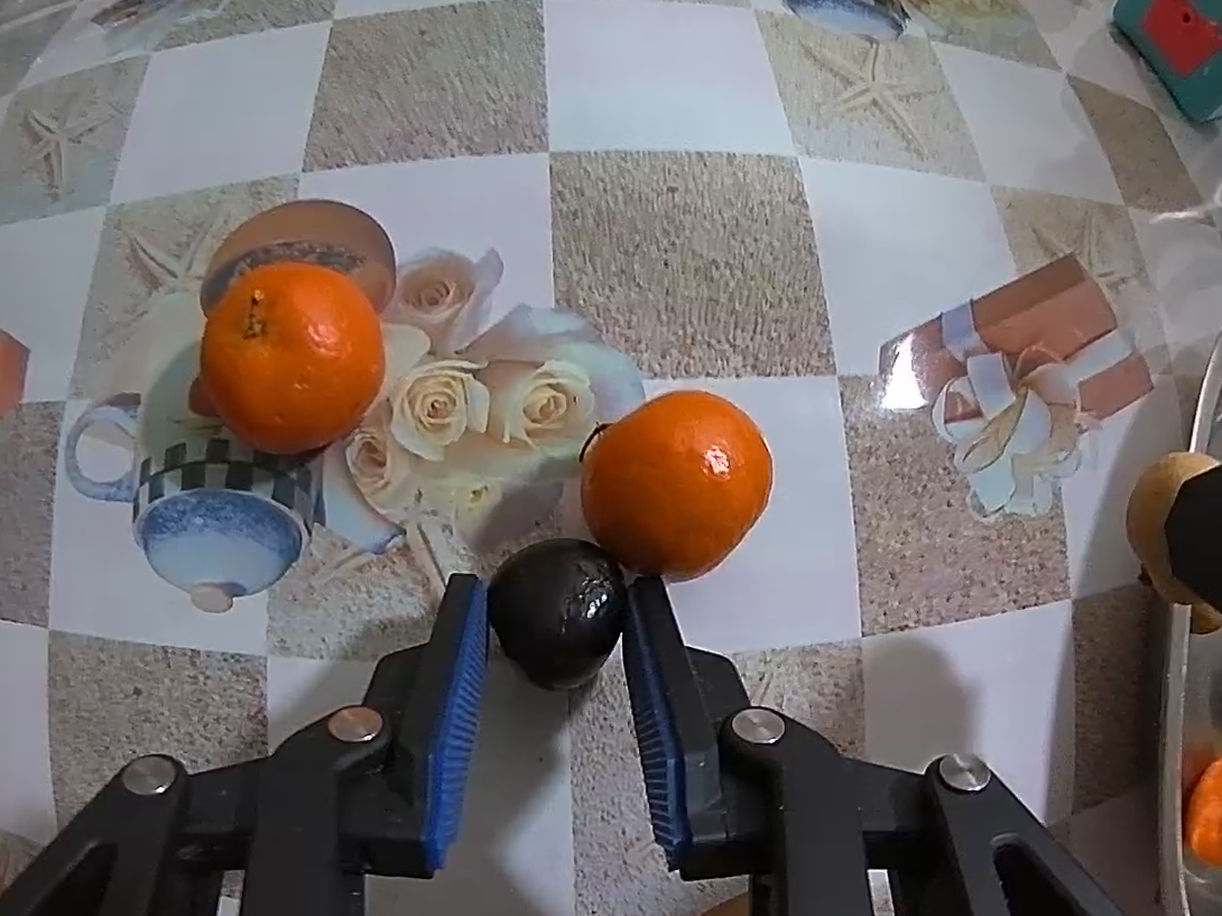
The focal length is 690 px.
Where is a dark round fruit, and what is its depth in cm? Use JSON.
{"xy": [556, 602], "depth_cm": 11.9}
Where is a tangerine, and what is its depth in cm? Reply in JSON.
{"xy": [295, 344], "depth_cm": 12.4}
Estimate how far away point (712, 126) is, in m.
0.171
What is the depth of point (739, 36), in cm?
18.2
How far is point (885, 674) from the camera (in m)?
0.134
